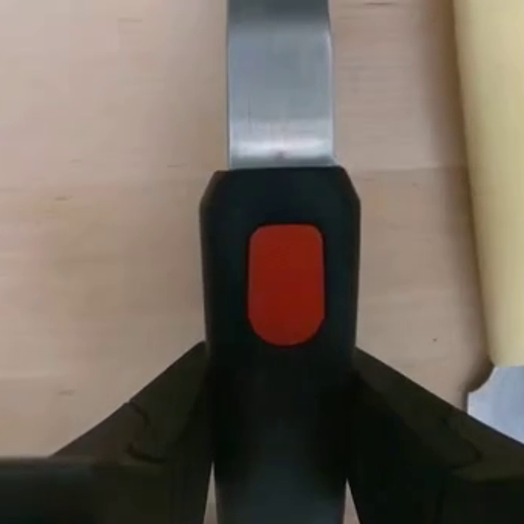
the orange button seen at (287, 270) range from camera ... 3 inches.
